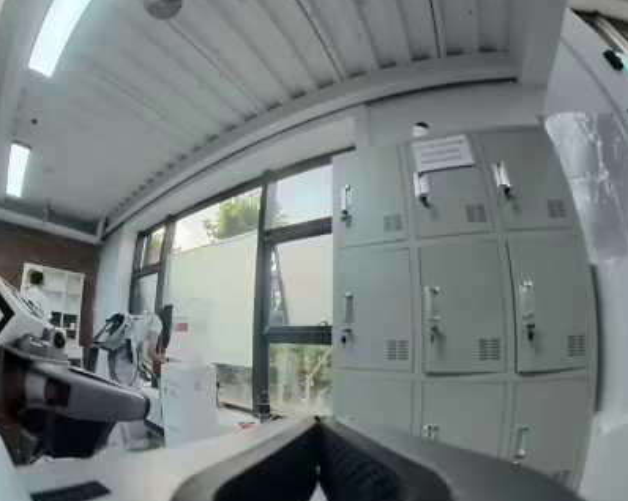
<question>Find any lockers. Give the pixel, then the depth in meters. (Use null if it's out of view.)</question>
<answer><463, 273>, 0.69 m</answer>
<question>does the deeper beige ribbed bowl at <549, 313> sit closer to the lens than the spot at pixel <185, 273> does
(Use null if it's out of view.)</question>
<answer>null</answer>
